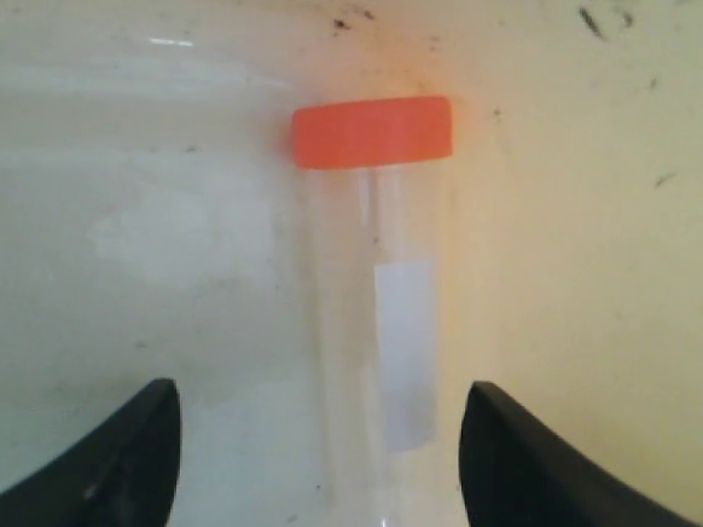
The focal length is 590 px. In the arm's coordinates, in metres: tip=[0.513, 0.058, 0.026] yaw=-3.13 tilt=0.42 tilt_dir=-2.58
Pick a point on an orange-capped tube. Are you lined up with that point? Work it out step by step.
Orange-capped tube: pixel (381, 459)
Where the gripper would land: (287, 381)
Error right in the picture: about 0.027 m
Error up in the picture: about -0.024 m
Picture right, in the arm's axes = (cos(yaw), sin(yaw)) = (cos(-3.13), sin(-3.13)) = (-1.000, -0.012)
Picture up, in the arm's axes = (-sin(yaw), cos(yaw)) = (0.012, -1.000)
Move = error right * picture right + error up * picture up = 0.027 * (-1.000, -0.012) + (-0.024) * (0.012, -1.000) = (-0.027, 0.024) m
Target = tip + move = (0.513, 0.058) + (-0.027, 0.024) = (0.486, 0.082) m
Distance to move = sqrt((-0.027)^2 + 0.024^2) = 0.036 m
Lined up (within 0.02 m)? 0.036 >= 0.02, so no
